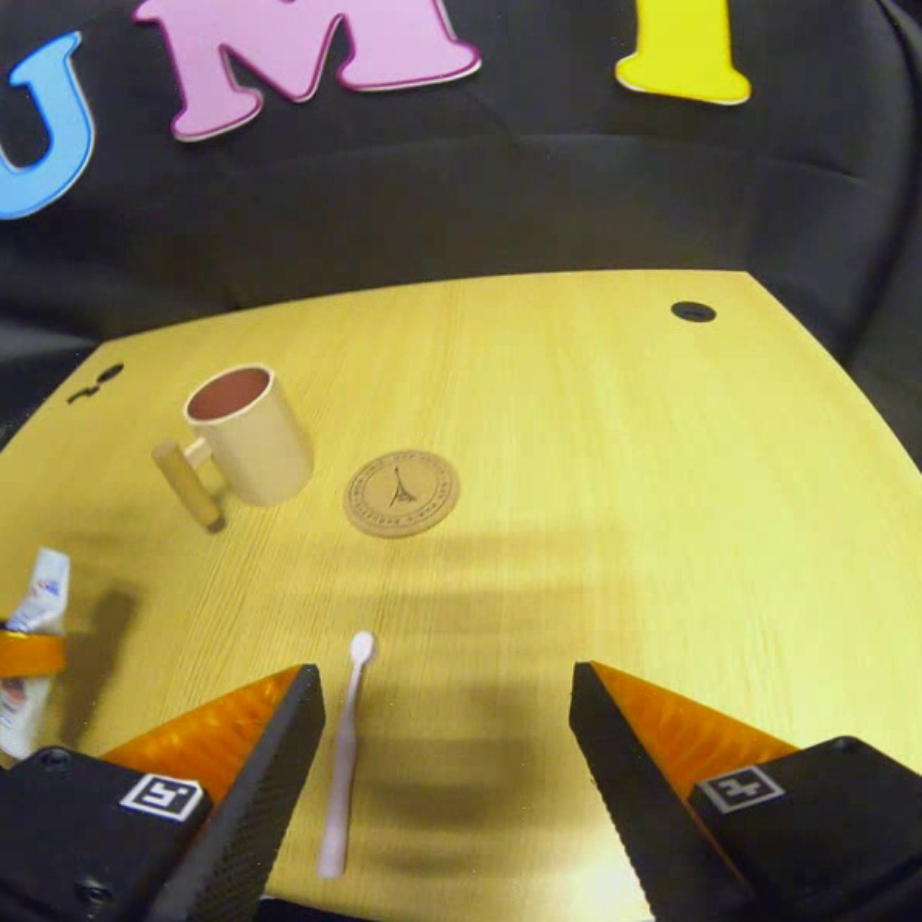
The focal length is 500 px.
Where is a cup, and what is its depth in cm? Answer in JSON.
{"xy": [251, 433], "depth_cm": 34.9}
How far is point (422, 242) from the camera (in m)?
0.592
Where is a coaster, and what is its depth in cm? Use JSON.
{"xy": [402, 491], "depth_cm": 38.0}
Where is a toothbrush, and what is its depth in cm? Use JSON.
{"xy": [343, 755], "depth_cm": 22.8}
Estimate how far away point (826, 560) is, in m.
0.245
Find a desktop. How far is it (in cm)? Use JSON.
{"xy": [670, 507], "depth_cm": 31.4}
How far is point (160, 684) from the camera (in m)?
0.286
